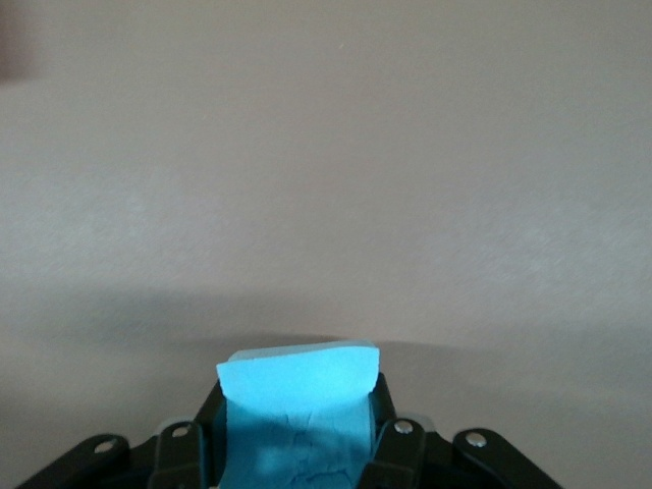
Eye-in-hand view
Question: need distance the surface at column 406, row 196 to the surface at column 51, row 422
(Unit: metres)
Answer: 0.248 metres

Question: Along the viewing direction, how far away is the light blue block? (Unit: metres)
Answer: 0.132 metres

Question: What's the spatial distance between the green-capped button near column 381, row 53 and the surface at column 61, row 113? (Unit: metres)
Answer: green-capped button not found

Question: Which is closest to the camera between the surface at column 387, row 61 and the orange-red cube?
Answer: no orange-red cube in this image

